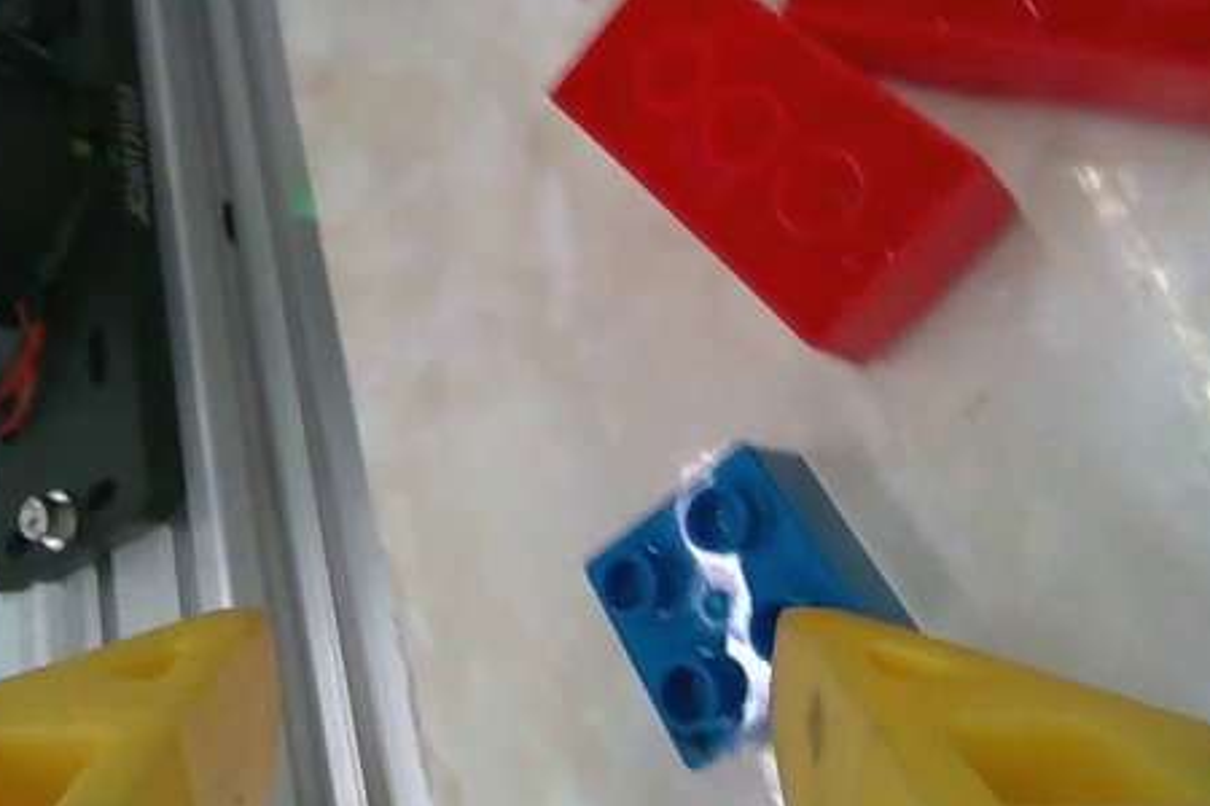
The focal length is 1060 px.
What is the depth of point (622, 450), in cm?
17.7
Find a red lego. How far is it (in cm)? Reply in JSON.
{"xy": [816, 184], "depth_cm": 14.4}
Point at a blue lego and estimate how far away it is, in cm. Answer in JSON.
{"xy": [695, 587], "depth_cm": 14.3}
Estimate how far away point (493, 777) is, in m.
0.18
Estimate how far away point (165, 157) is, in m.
0.28
